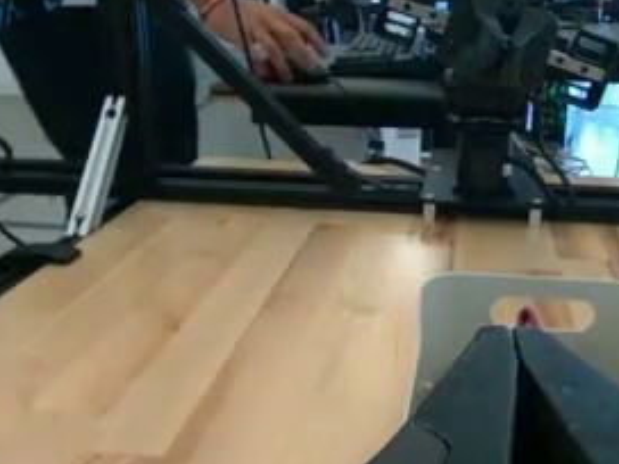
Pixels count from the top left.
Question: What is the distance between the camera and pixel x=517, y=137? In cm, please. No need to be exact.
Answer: 77 cm.

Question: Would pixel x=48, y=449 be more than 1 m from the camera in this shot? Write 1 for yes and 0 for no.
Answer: 0

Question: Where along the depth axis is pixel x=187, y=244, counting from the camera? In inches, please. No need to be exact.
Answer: 27 in.

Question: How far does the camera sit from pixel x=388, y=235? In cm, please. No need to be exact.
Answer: 71 cm.

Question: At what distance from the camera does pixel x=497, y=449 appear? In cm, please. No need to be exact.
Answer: 7 cm.

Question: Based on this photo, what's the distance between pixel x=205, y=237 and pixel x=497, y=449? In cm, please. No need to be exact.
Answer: 66 cm.

